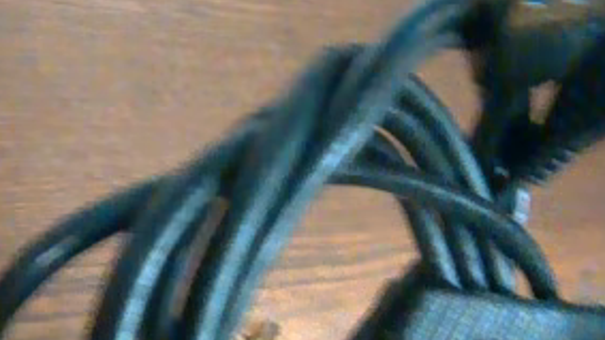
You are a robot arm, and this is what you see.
1. Depth of the surface at (296, 33) from the viewer in mm? A rough figure will do. Just the number.
472
2. Report the depth value at the surface at (464, 328). (Unit: mm) A rough figure will do. Just the number.
159
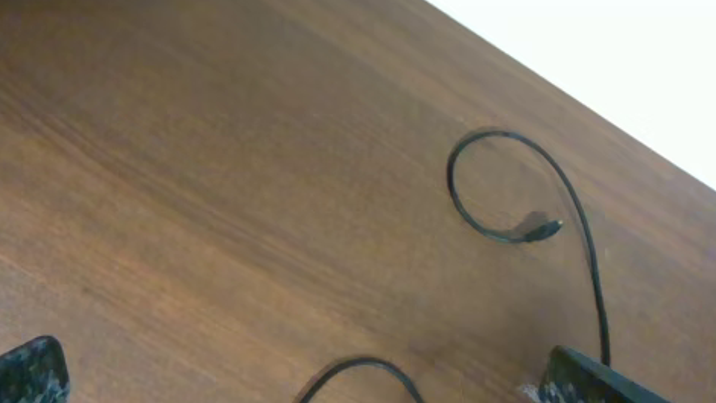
3. Depth of the surface at (461, 400) from the viewer in mm? A rough figure will do. Just the number.
476
4. Report the depth value at the surface at (190, 266). (Unit: mm) A rough figure will do. Just the number.
420
